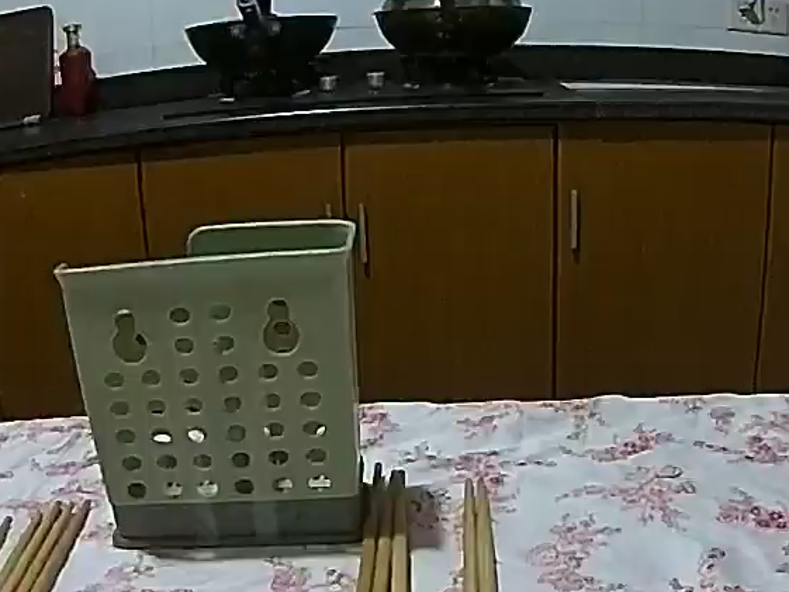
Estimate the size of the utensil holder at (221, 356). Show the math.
Real span: about 15.8 cm
Edges: (205, 226), (213, 547)
Span in pixels = sqrt((213 - 205)^2 + (547 - 226)^2) = 321 px
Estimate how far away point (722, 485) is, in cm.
46.2
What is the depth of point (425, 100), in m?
1.49
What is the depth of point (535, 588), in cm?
37.7
